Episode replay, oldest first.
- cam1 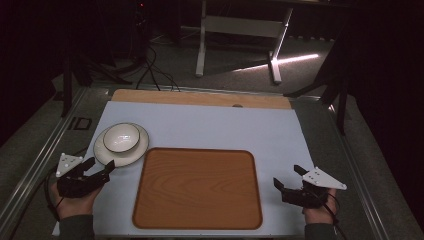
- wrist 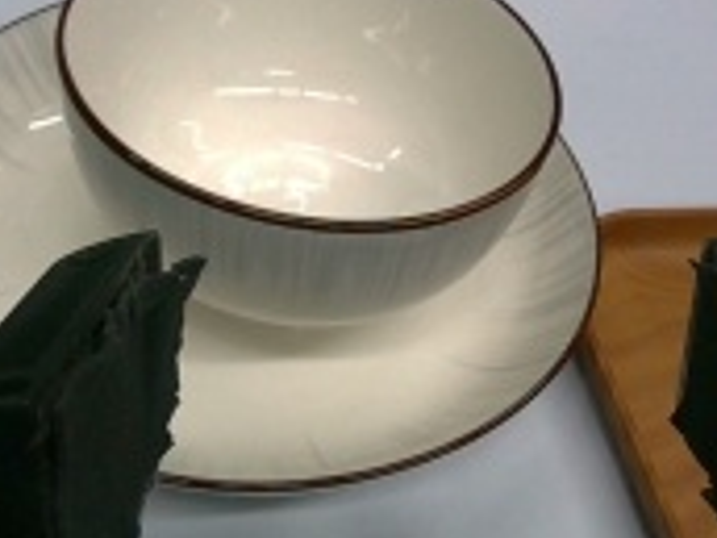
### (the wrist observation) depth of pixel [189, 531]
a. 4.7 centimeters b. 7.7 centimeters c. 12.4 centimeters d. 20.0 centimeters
d. 20.0 centimeters

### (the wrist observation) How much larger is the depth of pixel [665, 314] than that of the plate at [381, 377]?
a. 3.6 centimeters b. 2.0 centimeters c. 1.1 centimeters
a. 3.6 centimeters

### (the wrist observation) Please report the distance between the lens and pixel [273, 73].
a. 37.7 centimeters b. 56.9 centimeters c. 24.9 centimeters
c. 24.9 centimeters

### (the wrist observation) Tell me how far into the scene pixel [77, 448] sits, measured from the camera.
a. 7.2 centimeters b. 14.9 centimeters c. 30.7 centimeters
a. 7.2 centimeters

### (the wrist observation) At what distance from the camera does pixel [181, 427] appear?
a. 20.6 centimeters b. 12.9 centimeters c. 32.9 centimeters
a. 20.6 centimeters

